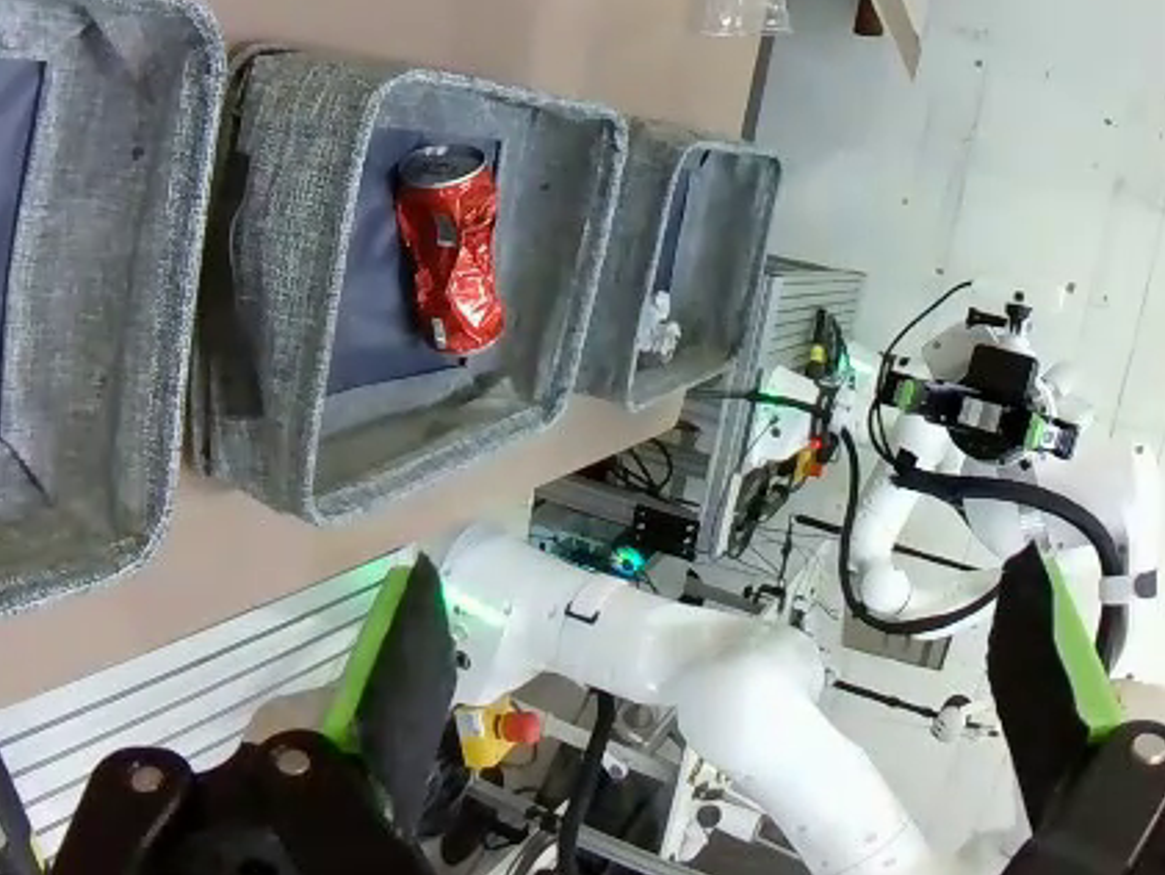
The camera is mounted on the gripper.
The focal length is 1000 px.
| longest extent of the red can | 12.8 centimeters |
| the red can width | 4.8 centimeters |
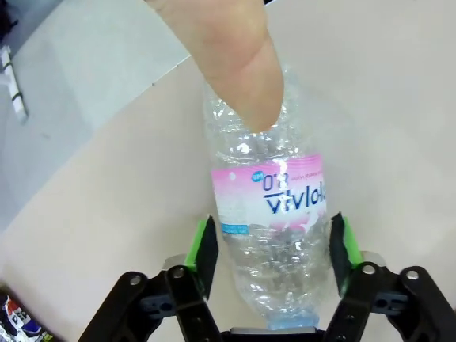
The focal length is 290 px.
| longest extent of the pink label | 5.1 centimeters |
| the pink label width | 2.9 centimeters |
